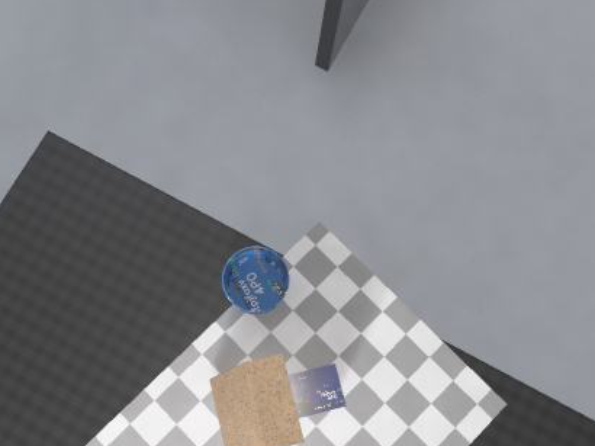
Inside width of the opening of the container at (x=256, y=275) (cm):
10
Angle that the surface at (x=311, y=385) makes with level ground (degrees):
0
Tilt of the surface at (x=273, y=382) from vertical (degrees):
74
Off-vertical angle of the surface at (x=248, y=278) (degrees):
90
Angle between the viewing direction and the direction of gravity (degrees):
16
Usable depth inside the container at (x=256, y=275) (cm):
6
